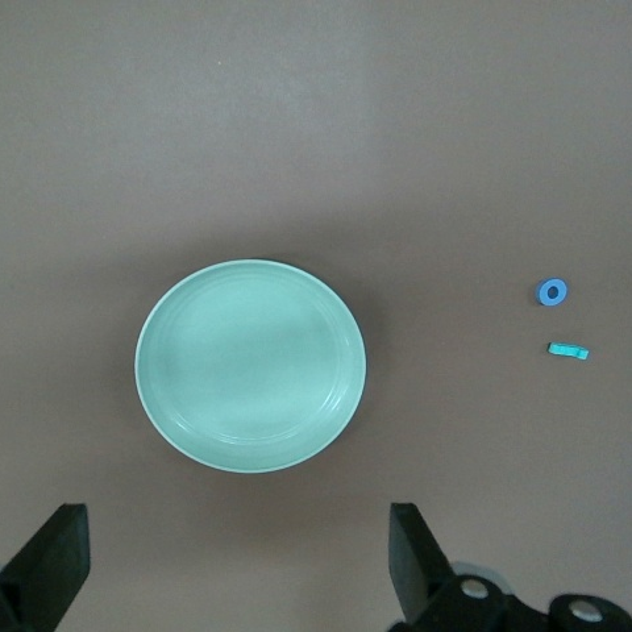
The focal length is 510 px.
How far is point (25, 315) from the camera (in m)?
0.44
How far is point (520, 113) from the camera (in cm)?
41.2
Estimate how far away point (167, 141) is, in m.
0.41
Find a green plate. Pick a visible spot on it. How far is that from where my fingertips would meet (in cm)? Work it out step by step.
Where the fingertips would meet: at (240, 514), depth ~ 16.4 cm
Green plate: at (249, 362), depth ~ 45.8 cm
Ahead = object depth - fingertip depth = 45.8 - 16.4 = 29.4 cm
Right of the fingertips ~ -1.0 cm
Down from the fingertips ~ -2.6 cm
Total distance = sqrt(ahead**2 + right**2 + down**2) = sqrt(29.4**2 + (-1.0)**2 + (-2.6)**2) = 29.5 cm
